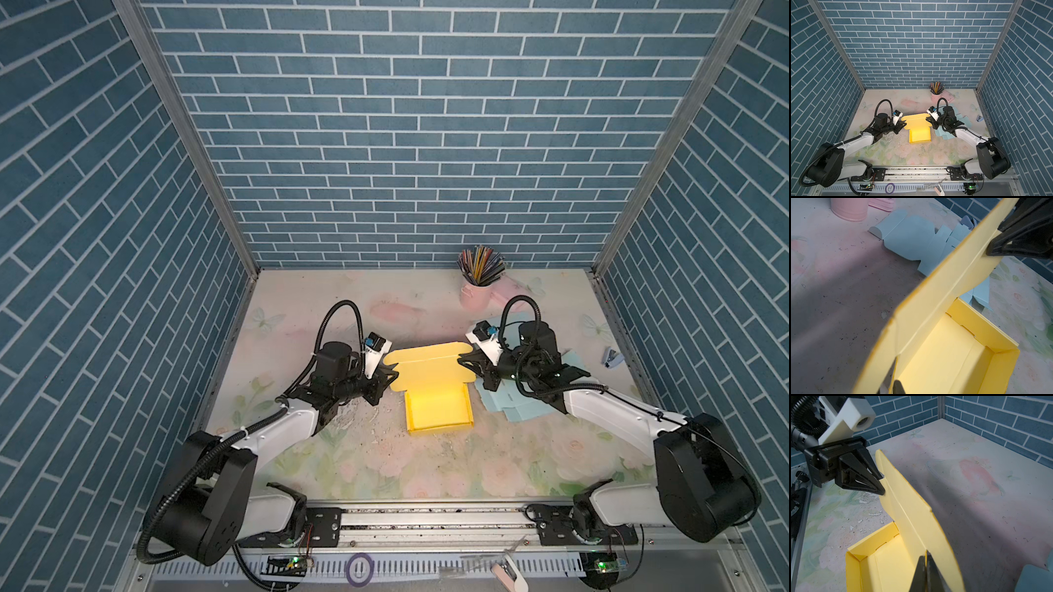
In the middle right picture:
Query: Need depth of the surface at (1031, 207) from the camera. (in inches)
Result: 6.4in
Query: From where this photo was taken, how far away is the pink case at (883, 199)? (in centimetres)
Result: 40.5cm
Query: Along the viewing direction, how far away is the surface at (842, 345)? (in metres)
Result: 0.182m
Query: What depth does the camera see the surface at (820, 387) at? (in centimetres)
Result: 14.6cm
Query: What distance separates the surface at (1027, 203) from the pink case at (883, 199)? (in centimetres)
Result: 35.8cm
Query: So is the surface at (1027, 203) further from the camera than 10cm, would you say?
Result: yes
